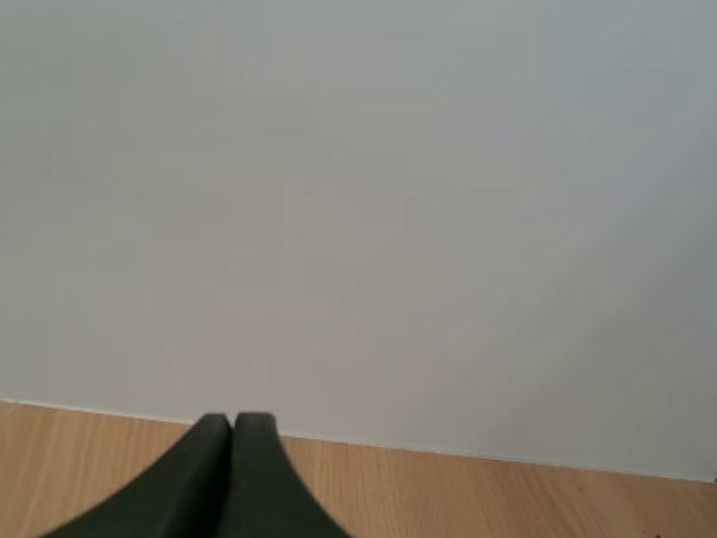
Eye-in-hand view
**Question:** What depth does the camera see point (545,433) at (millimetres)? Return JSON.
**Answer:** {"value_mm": 446}

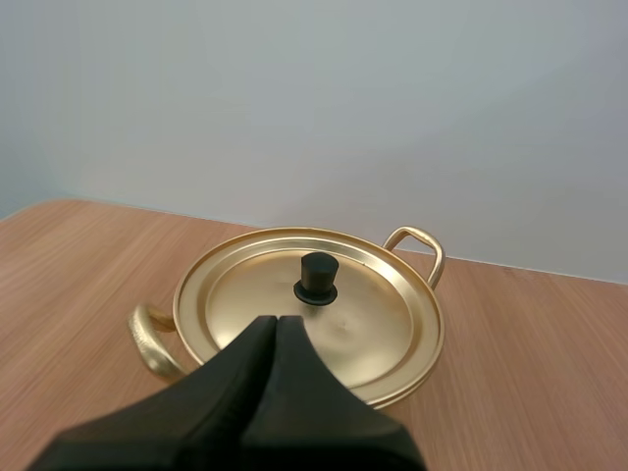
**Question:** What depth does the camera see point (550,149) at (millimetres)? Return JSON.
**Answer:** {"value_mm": 369}

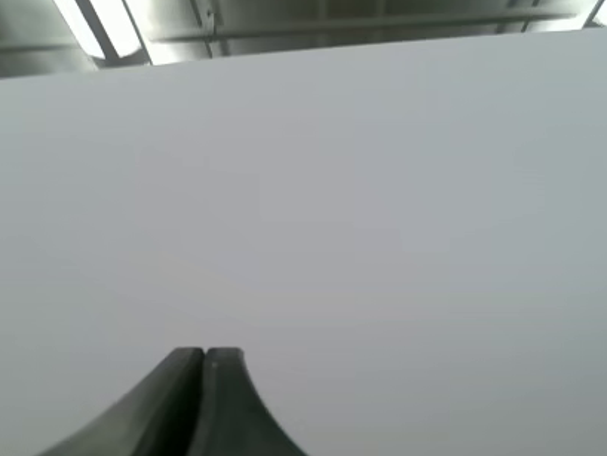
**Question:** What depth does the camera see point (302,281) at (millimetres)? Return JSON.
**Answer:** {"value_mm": 499}

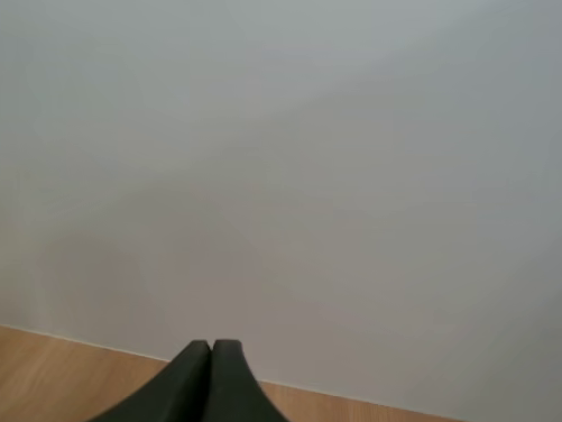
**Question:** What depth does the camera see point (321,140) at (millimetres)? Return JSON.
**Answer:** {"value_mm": 397}

